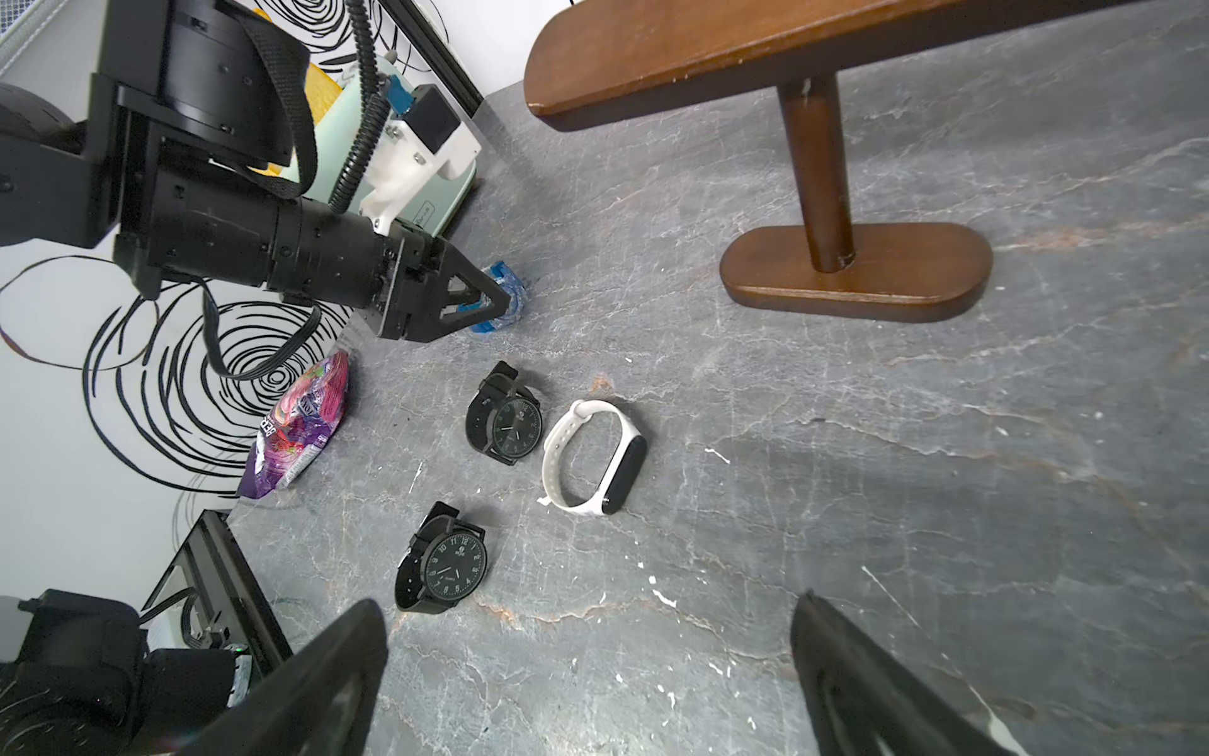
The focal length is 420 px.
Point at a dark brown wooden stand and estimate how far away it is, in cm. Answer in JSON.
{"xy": [883, 271], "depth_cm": 20.8}
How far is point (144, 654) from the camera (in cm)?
30.6
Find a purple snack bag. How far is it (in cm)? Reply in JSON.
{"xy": [296, 431], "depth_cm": 45.9}
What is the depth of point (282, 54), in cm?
20.2
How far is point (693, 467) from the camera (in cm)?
23.4
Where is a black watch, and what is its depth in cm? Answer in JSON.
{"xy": [442, 568], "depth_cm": 26.0}
